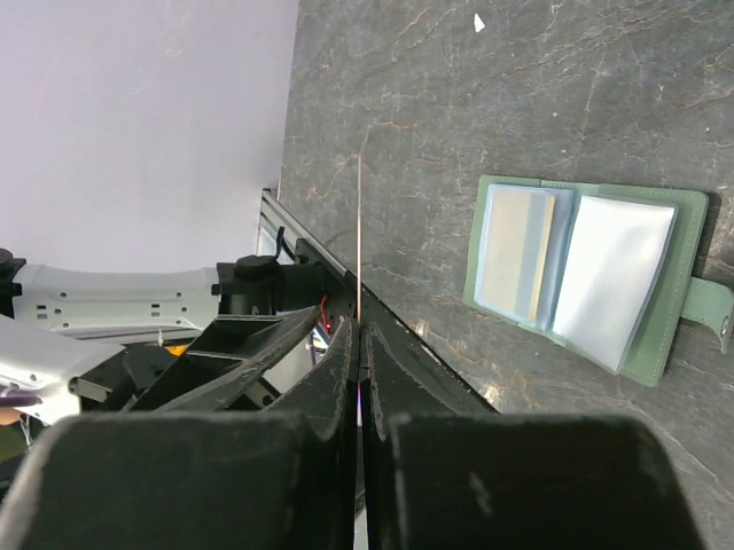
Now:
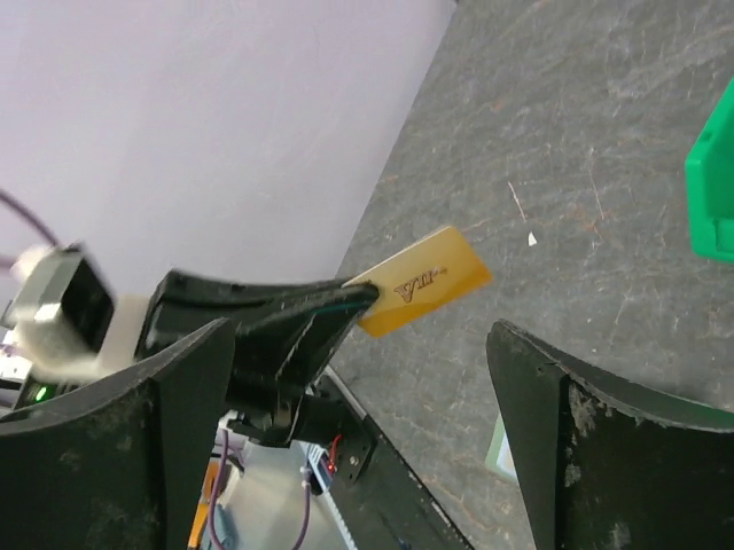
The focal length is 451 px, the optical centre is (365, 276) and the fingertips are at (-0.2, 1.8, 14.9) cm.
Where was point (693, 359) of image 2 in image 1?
[682, 135]
